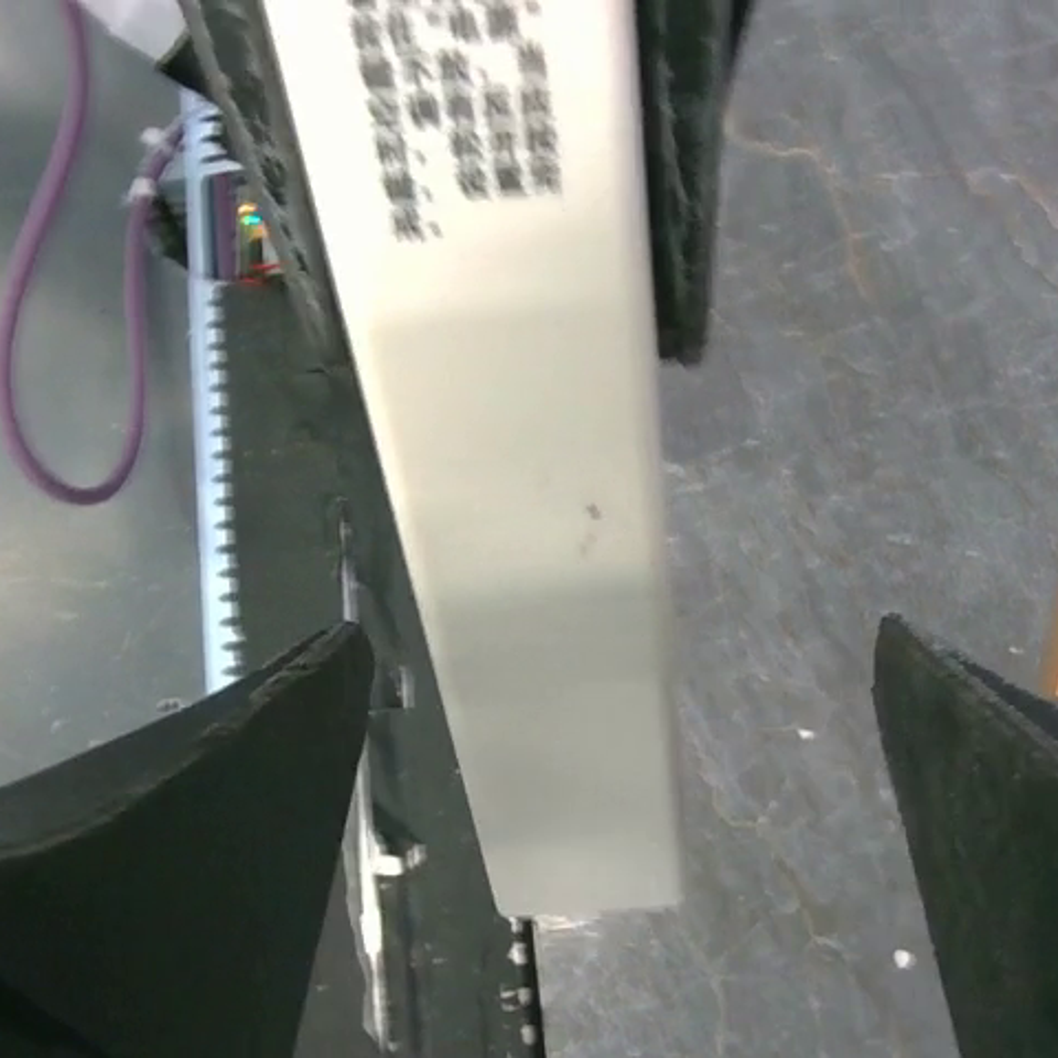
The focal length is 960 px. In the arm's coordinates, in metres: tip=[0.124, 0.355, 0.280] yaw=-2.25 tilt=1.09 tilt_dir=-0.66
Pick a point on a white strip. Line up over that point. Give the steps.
White strip: pixel (499, 309)
Where the gripper would land: (619, 641)
Error right in the image ≈ -0.007 m
Error up in the image ≈ 0.023 m
Image right, in the arm's axes = (cos(yaw), sin(yaw)) = (cos(-2.25), sin(-2.25)) = (-0.628, -0.778)
Image up, in the arm's axes = (-sin(yaw), cos(yaw)) = (0.778, -0.628)
Move = error right × image right + error up × image up = -0.007 × (-0.628, -0.778) + 0.023 × (0.778, -0.628) = (0.022, -0.009) m
Goal = tip + move = (0.124, 0.355) + (0.022, -0.009) = (0.146, 0.346) m
Length of the move = √(0.022² + (-0.009)²) = 0.024 m
Already lined up (within 0.02 m)? 0.024 ≥ 0.02, so no
